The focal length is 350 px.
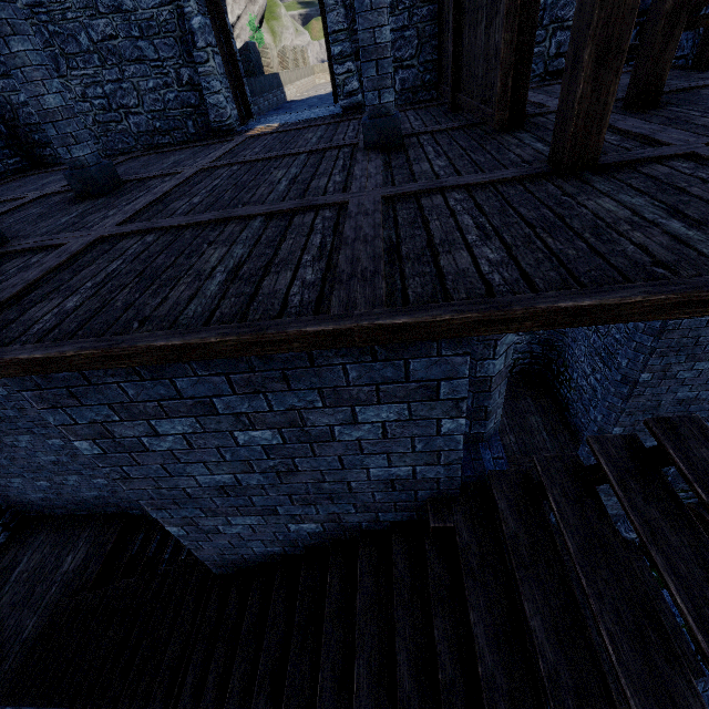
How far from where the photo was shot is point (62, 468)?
787 cm

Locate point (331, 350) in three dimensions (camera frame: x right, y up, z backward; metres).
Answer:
(-0.13, 0.02, -2.06)

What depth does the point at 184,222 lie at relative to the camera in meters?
3.69

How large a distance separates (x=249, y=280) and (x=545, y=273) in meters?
1.87

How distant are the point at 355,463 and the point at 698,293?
2276mm

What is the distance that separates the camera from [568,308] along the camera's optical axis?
1.71 metres

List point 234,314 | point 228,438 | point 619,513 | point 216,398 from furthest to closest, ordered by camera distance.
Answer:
point 619,513, point 228,438, point 216,398, point 234,314

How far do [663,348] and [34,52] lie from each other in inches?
399

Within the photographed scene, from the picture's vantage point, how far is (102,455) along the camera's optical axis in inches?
114

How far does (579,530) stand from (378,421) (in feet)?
5.00

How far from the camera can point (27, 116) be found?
9414 mm

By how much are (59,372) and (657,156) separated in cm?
490

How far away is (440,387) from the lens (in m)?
2.21

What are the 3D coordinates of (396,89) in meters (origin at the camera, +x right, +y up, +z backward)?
(1.02, 6.50, -8.69)

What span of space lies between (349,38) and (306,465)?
31.4ft

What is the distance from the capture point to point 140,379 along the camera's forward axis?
7.50 feet

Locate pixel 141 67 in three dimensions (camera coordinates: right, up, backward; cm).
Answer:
(-519, 699, -862)

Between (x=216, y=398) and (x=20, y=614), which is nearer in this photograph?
(x=216, y=398)

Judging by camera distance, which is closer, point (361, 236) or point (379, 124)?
point (361, 236)

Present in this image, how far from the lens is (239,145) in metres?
7.56

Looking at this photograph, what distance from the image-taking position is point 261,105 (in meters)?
12.6

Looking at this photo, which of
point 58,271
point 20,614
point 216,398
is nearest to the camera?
point 216,398
